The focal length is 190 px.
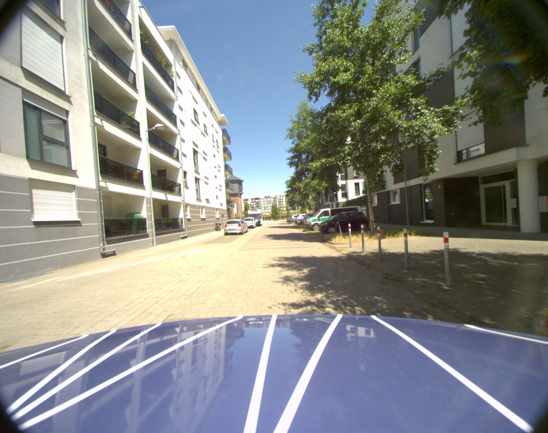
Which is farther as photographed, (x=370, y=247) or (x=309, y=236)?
(x=309, y=236)

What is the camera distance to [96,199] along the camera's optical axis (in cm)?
812

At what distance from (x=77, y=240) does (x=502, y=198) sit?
66.9ft

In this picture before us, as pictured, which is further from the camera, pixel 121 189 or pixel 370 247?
pixel 121 189

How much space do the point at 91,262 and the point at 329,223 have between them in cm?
1335

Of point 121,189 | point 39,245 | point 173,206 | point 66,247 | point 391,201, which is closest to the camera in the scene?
point 39,245

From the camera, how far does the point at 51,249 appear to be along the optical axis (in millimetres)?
6491

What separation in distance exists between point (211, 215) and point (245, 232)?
5.65m

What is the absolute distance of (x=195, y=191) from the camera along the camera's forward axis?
18722 millimetres

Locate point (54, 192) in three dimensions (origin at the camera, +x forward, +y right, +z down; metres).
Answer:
(6.76, -7.76, -0.90)

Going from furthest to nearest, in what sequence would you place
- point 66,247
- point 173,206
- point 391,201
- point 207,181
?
point 207,181 → point 391,201 → point 173,206 → point 66,247

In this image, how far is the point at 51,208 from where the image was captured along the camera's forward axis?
6.66 m

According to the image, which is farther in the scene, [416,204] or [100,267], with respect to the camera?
[416,204]

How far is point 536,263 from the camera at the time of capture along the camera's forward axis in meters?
4.66

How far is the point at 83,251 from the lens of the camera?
756 cm

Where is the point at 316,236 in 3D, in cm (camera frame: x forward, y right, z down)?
(1402, 302, 132)

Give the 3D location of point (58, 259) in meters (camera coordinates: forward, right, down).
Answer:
(6.68, -7.52, 1.40)

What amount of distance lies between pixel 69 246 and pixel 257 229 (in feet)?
60.8

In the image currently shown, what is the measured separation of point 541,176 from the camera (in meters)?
8.65

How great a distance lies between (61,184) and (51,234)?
182 centimetres

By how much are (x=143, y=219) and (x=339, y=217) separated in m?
13.0

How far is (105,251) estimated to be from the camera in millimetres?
8533

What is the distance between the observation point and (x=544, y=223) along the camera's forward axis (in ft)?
28.6
